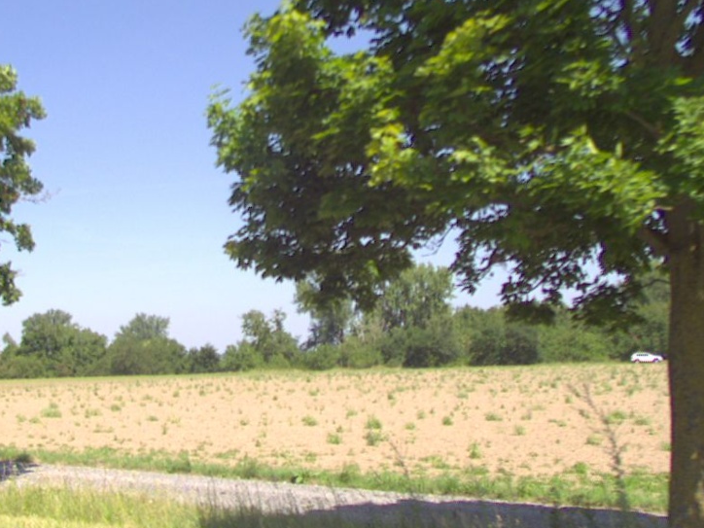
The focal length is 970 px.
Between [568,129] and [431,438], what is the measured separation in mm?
24101

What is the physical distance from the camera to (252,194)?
9458 millimetres

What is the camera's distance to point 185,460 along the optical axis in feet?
78.1

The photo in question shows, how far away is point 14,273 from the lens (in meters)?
18.6

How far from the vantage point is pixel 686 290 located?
28.5 ft

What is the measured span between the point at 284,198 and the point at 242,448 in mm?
19504

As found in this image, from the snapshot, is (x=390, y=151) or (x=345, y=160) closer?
(x=390, y=151)

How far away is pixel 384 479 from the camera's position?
59.5 feet

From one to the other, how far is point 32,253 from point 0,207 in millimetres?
1712

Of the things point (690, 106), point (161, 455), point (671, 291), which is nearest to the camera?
point (690, 106)

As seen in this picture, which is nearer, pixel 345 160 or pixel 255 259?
pixel 345 160

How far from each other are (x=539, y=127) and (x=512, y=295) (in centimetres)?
564

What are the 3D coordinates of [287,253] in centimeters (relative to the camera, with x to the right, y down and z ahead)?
(-70, -11, 1025)

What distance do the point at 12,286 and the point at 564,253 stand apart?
37.3 feet

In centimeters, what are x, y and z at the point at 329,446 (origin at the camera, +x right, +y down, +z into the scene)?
(-66, 494, 2709)

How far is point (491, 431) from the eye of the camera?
33122mm

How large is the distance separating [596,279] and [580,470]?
12.9 metres

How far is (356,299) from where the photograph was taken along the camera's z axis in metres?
9.14

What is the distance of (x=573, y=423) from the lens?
35.8 m

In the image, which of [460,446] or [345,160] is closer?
[345,160]

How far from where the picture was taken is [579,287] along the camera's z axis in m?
10.8

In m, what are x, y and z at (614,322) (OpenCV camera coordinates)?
(2.42, 0.57, 9.84)

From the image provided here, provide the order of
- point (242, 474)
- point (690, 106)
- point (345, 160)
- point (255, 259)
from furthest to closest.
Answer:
point (242, 474), point (255, 259), point (345, 160), point (690, 106)
